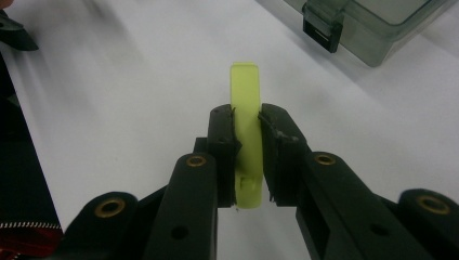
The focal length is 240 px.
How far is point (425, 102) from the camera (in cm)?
13.0
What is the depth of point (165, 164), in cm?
17.0
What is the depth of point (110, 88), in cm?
20.6
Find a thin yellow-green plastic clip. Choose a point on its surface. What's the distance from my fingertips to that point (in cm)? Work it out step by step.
Where the fingertips would meet: pixel (247, 143), depth: about 11.2 cm
Thin yellow-green plastic clip: pixel (247, 116), depth: about 8.8 cm
Ahead = object depth - fingertip depth = 8.8 - 11.2 = -2.4 cm
Right of the fingertips: about -0.2 cm
Down from the fingertips: about -1.2 cm
Total distance = sqrt(ahead^2 + right^2 + down^2) = sqrt((-2.4)^2 + (-0.2)^2 + (-1.2)^2) = 2.7 cm
